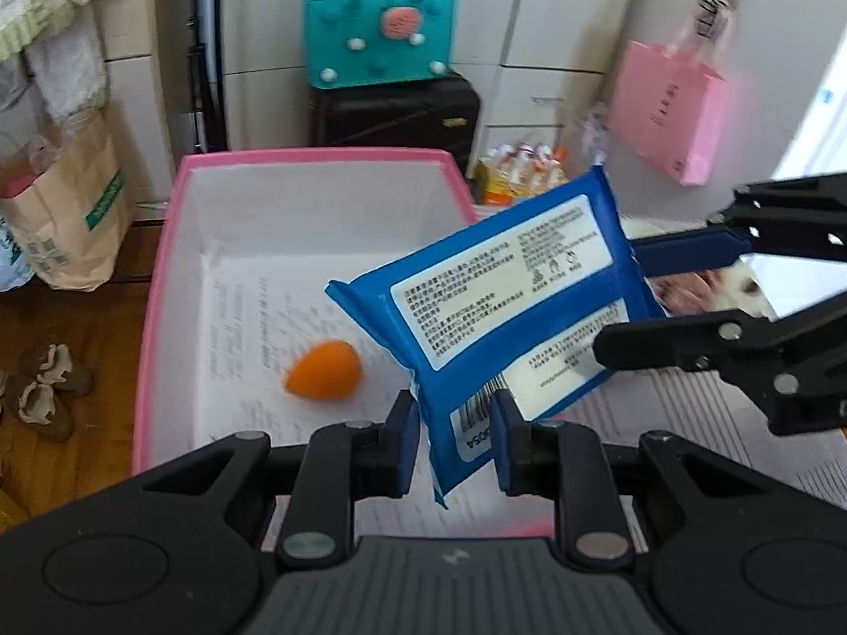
1. The pink bag located at (668, 114) is the destination. Which way should the black suitcase located at (397, 117) be pushed: left or right?
A: left
B: right
B: right
2. What vertical direction in the picture is the pink box located at (162, 274) from the pink bag located at (668, 114), up or down?
A: up
B: down
B: down
3. which way does the pink box located at (162, 274) need to move to get to the teal bag located at (380, 30)? left or right?
A: left
B: right
B: right
4. Does sliding the orange egg-shaped sponge across to the black suitcase located at (397, 117) bring it closer to the camera or take it farther from the camera?
A: closer
B: farther
B: farther
5. Vertical direction only, in the image: which way is the pink box located at (162, 274) from the black suitcase located at (397, 117), up or down?
A: up
B: down
B: down
6. Tell me whether the orange egg-shaped sponge has to head closer to the camera or farther from the camera to reach the teal bag located at (380, 30).
A: farther
B: closer
A: farther
7. In image coordinates, is the orange egg-shaped sponge located right or left of the pink bag located at (668, 114)?
A: right
B: left
B: left
